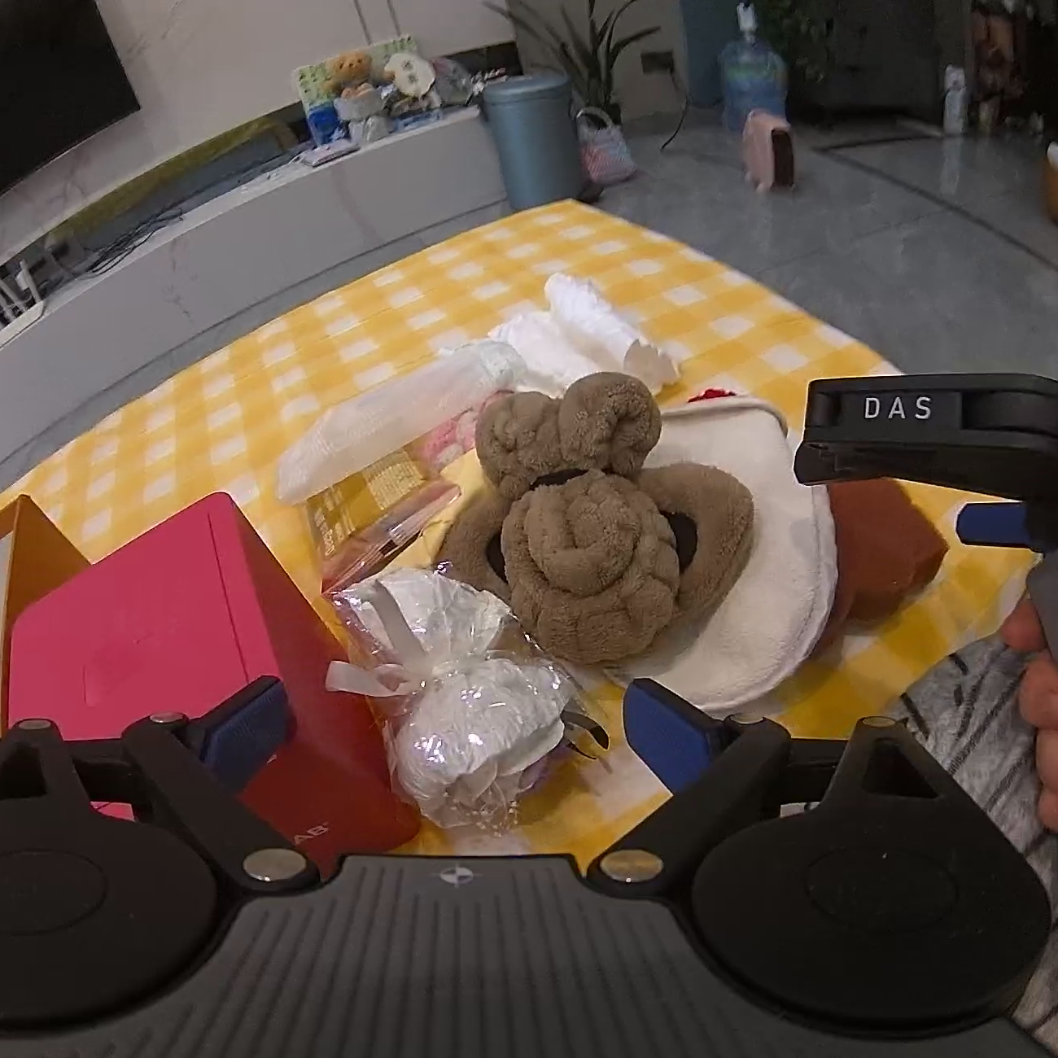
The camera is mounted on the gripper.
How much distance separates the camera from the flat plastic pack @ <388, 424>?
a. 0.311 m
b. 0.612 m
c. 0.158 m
a.
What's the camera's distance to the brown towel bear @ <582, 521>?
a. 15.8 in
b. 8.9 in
b.
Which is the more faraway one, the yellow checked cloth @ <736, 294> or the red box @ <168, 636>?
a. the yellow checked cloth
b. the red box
a.
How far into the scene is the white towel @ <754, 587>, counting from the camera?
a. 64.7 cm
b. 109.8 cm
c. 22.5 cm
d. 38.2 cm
c.
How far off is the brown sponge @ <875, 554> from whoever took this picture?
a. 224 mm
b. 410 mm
a.
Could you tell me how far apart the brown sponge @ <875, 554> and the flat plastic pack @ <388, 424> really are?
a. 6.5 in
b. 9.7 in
b.
